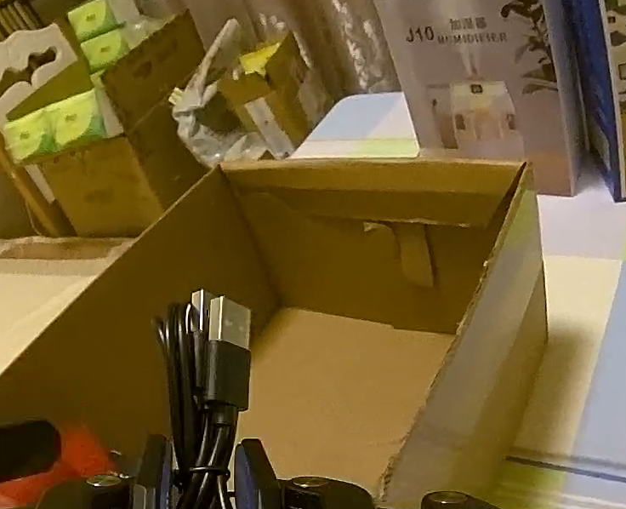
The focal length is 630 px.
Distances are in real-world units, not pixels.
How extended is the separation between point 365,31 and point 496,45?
50.09 inches

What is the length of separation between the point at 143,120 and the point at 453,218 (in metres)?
0.95

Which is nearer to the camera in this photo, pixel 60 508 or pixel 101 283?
pixel 60 508

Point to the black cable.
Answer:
[207, 462]

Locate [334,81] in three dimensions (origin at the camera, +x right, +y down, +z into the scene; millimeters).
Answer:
(70, -486, 1747)

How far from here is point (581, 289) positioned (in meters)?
0.41

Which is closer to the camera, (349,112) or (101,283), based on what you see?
(101,283)

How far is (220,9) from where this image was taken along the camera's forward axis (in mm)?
1746

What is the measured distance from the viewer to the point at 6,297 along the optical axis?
1.27 meters

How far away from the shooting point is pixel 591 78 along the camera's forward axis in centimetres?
44.0

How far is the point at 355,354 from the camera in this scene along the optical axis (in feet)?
1.40

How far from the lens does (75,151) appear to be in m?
1.19

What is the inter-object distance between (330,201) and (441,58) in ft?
0.56

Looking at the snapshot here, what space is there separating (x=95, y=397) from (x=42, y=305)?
0.94 meters

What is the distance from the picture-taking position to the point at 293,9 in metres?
1.68

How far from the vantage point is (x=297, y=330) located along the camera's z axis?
0.46 metres

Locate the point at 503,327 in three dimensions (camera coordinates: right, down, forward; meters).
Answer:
(0.089, 0.032, 0.283)

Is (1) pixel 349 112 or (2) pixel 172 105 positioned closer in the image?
(1) pixel 349 112
